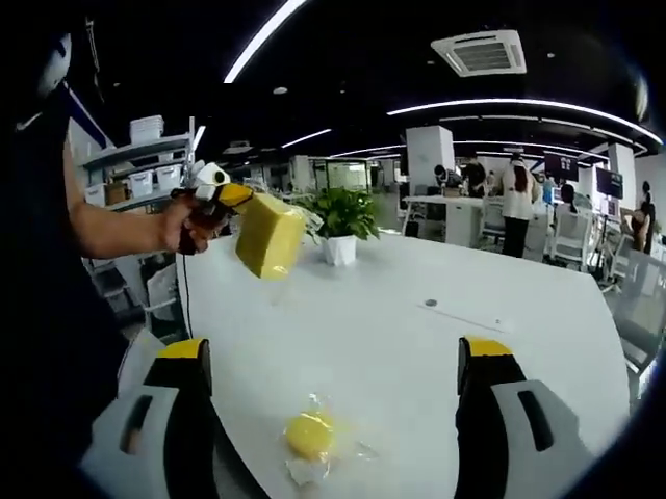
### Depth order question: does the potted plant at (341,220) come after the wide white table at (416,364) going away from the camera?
yes

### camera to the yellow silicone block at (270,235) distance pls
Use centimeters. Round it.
22 cm

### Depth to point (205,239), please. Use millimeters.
319 mm

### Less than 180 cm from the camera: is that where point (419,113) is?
no

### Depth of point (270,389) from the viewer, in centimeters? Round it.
34 cm

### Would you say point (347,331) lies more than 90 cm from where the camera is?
no

